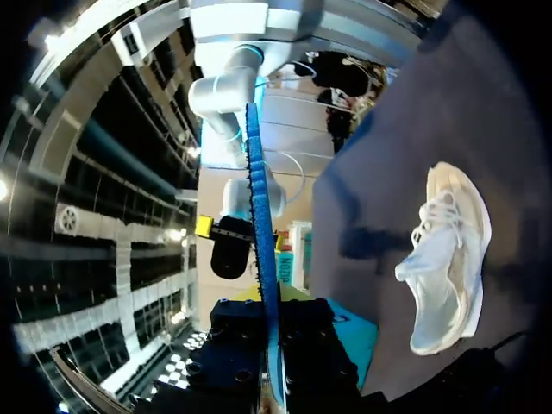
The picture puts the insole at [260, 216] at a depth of 8 cm.
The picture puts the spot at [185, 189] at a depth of 645 cm.
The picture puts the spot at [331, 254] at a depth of 73 cm.
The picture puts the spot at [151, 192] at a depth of 497 cm.
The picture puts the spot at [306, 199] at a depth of 232 cm.
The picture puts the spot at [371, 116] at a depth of 46 cm.
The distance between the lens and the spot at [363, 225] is 51 cm.
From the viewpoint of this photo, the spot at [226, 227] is 31 cm away.
